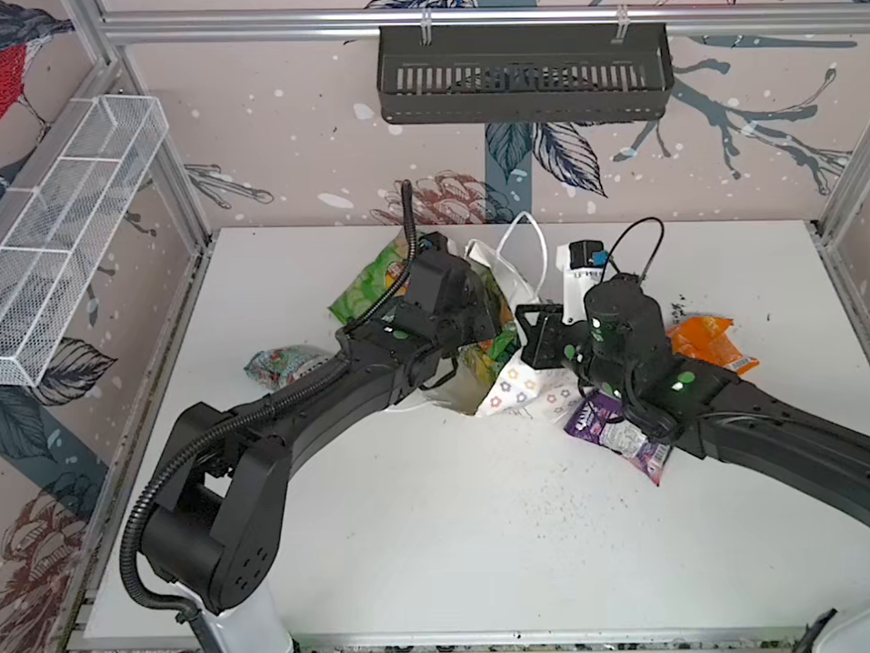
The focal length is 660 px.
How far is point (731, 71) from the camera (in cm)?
103.4
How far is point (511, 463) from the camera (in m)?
0.941
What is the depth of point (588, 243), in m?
0.720
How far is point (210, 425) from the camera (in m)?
0.490
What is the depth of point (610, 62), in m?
0.958
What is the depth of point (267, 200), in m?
1.218
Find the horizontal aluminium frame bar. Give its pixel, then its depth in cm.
(409, 18), 94.5 cm
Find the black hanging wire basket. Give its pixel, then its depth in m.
(425, 78), 0.948 m
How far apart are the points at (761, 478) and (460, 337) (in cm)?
35.7
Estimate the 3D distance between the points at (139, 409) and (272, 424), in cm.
66.9
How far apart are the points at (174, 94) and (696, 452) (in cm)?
93.7
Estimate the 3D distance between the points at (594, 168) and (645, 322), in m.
0.634
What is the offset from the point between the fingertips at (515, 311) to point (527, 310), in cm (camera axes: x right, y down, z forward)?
1.3, -0.2, -2.7
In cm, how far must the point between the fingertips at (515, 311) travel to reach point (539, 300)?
3.8
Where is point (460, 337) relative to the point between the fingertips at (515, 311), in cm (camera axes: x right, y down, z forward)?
-6.7, 3.0, -3.1
